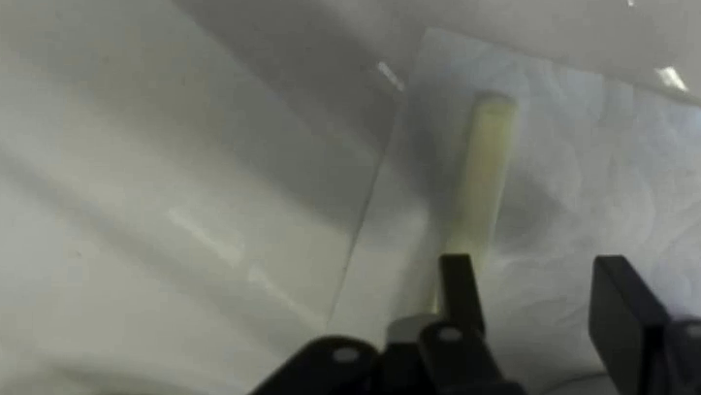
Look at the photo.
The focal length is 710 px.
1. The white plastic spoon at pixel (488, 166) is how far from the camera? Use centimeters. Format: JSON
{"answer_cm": 16.6}
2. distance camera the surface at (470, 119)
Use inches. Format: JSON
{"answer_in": 6.2}
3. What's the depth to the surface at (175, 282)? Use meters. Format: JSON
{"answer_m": 0.213}
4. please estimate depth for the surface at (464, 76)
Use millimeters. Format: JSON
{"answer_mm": 151}
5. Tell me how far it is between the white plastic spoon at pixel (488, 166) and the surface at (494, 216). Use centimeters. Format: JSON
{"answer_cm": 1.8}
